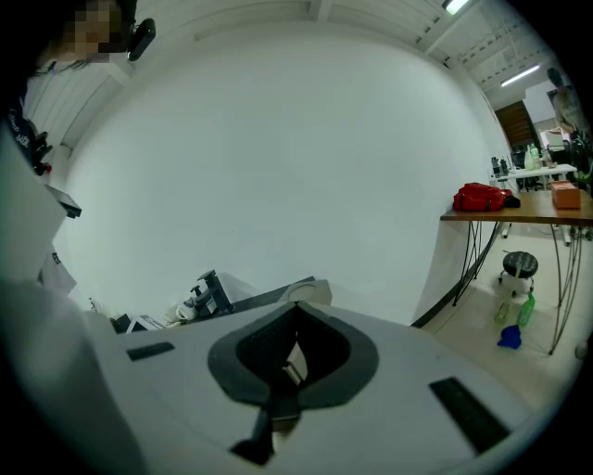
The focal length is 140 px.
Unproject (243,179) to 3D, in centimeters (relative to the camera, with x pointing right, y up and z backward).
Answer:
(-21.2, 22.2, -51.2)

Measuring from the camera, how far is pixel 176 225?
49.5 cm

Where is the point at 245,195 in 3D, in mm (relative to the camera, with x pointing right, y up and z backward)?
(-203, 158, -519)

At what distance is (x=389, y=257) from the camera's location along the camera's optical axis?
2.014ft

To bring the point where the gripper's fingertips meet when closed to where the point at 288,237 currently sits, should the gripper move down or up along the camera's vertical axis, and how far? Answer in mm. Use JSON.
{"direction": "up", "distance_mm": 47}

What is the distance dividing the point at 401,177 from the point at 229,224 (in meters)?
0.848

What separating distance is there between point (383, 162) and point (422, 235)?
0.460 meters

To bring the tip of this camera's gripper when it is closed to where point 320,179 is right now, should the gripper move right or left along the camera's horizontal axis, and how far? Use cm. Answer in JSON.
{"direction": "right", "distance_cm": 10.2}

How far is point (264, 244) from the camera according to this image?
1.793ft

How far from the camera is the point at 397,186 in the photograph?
0.591m

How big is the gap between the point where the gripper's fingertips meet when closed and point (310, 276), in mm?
494

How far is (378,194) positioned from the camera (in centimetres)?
58.2

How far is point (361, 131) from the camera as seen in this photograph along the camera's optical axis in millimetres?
552

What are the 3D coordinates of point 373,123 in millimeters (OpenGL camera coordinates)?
(397, 577, -555)

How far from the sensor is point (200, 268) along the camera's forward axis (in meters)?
0.526

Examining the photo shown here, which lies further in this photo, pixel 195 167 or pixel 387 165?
pixel 387 165

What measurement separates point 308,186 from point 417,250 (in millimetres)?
689

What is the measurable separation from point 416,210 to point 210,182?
39.56 inches

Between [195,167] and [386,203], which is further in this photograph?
[386,203]

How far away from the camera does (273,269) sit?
1.838 ft

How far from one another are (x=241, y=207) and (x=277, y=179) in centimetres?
18.0

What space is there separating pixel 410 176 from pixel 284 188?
668 millimetres

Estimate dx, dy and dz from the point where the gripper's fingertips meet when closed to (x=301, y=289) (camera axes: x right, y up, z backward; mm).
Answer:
(20, -95, -260)

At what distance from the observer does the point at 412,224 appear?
2.027 feet
